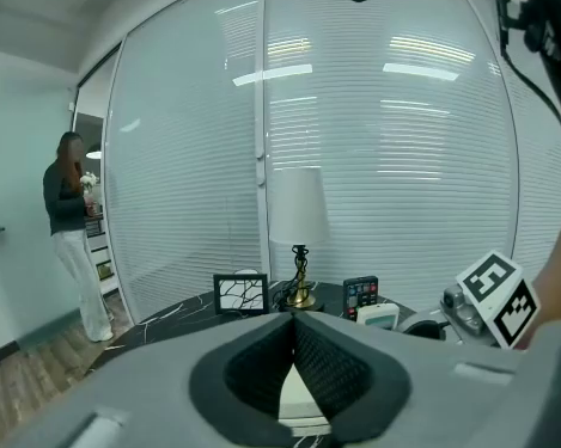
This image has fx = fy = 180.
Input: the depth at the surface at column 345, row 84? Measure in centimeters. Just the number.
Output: 52.4
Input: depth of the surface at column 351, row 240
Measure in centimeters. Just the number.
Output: 59.8
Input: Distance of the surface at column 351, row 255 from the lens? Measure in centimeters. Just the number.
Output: 60.4
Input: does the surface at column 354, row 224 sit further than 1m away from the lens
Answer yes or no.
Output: no
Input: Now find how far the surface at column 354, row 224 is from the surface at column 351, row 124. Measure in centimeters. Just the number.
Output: 34.4
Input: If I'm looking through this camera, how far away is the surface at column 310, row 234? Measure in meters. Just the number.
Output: 0.390
